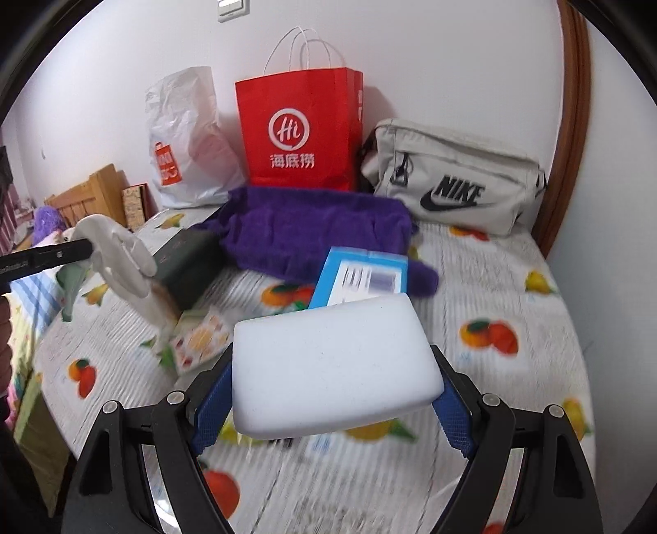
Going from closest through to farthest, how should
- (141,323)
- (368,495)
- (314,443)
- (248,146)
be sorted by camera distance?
1. (368,495)
2. (314,443)
3. (141,323)
4. (248,146)

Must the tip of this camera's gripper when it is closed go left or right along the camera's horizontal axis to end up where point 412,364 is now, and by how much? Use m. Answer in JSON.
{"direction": "right", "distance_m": 0.028}

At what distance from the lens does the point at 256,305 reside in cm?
30.4

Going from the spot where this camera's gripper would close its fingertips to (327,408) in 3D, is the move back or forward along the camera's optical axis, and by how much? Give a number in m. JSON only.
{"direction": "back", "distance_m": 0.048}

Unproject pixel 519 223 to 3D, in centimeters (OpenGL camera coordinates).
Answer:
(44.2, 13.2, -47.3)

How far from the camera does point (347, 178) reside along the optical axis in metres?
0.46

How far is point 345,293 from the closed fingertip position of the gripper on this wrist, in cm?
10.7

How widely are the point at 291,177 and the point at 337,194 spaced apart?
10.5 centimetres

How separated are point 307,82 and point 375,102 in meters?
0.17

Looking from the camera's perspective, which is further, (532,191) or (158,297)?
(532,191)

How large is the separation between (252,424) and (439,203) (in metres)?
0.44

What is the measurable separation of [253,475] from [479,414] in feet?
0.63

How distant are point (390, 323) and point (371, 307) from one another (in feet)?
0.04

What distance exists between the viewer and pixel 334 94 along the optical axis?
0.35 meters

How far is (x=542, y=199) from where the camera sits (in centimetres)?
45.6

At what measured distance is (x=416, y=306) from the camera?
29.8 centimetres

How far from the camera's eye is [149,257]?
0.637 ft

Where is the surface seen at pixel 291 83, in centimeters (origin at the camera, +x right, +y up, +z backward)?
(-7.5, 34.9, -34.8)

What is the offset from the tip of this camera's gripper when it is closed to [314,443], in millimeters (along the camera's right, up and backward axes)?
(-18, -104, -54)

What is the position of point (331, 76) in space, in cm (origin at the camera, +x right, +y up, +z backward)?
(-0.5, 34.4, -33.0)

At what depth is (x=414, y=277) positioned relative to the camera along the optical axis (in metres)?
0.30

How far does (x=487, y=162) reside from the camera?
35.9 cm

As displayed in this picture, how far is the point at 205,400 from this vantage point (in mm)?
70

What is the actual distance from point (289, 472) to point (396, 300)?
0.17 m

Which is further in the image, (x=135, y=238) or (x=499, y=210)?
(x=499, y=210)

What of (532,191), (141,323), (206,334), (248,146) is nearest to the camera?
(206,334)

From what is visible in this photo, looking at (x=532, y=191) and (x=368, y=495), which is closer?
(x=368, y=495)
